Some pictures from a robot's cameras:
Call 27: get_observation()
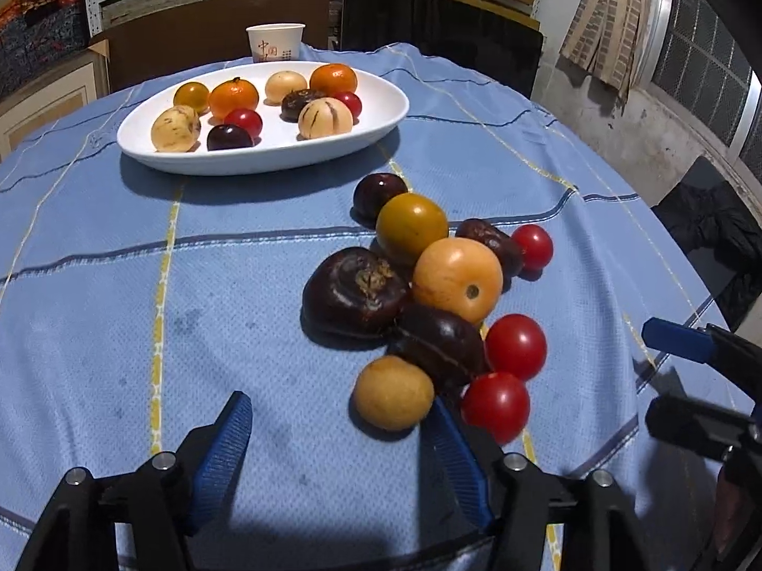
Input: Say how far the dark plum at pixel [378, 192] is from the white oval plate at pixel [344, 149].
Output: About 51 mm
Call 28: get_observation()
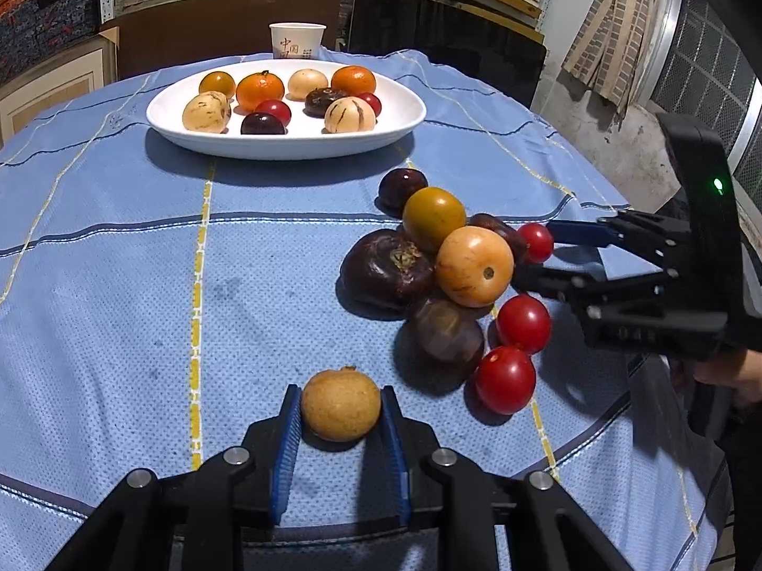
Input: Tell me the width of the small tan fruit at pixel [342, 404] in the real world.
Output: About 28 mm
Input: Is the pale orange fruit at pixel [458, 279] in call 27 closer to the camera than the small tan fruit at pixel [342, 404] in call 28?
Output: No
